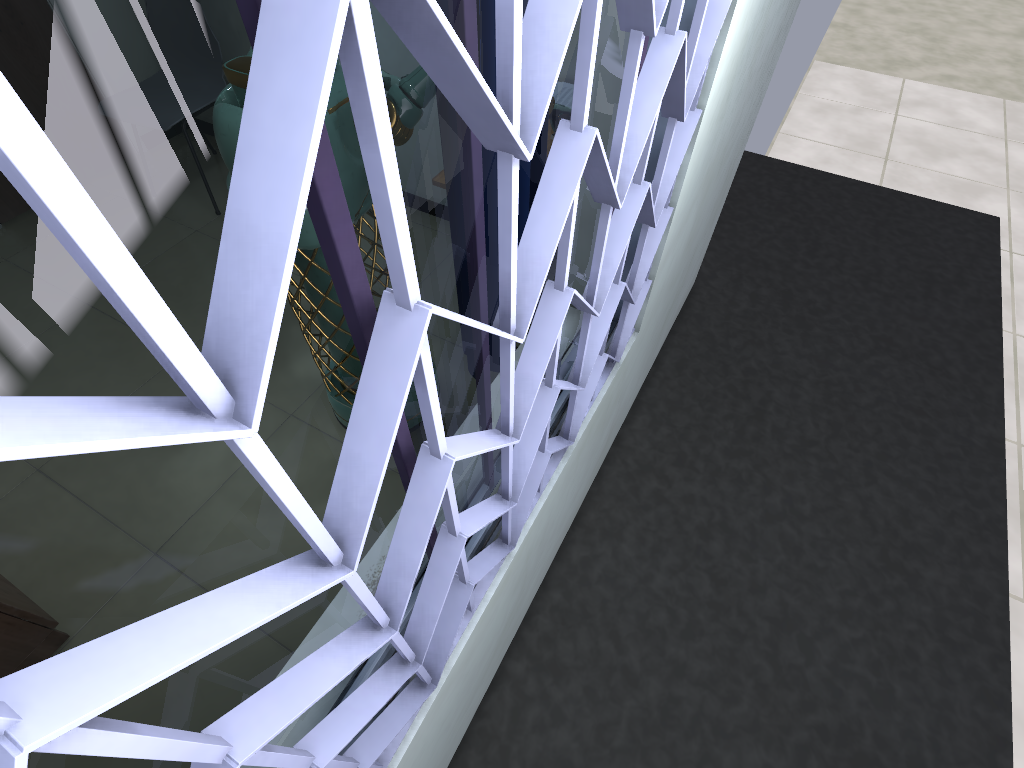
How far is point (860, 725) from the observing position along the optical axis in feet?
4.575

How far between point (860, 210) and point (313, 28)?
11.092 feet

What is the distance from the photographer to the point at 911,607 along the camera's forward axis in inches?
62.13

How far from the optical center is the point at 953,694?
1.440m

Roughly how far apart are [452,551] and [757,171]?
3202 millimetres

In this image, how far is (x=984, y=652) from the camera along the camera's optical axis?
1505mm

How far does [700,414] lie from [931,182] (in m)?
2.972

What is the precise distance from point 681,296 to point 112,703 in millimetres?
2073

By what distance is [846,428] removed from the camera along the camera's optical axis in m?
1.966

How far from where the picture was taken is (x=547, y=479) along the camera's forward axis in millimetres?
1001

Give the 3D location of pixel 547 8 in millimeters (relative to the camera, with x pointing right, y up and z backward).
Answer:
(22, 233, -324)

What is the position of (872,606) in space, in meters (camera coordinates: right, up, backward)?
(1.090, -0.673, -1.579)

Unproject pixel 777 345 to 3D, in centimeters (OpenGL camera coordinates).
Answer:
(112.8, 16.4, -221.7)

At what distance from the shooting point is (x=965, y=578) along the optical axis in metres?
1.632

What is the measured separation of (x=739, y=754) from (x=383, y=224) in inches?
64.68

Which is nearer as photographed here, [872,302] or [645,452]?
[645,452]

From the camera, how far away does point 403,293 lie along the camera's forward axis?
0.982ft

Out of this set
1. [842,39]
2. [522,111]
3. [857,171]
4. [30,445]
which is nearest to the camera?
[30,445]

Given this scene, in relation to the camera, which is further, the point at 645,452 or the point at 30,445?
the point at 645,452

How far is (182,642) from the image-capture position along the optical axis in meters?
0.243

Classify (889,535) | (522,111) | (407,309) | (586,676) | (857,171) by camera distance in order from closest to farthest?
(407,309), (522,111), (586,676), (889,535), (857,171)

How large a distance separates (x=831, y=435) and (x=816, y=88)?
12.545 feet

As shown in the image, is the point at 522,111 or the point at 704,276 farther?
the point at 704,276
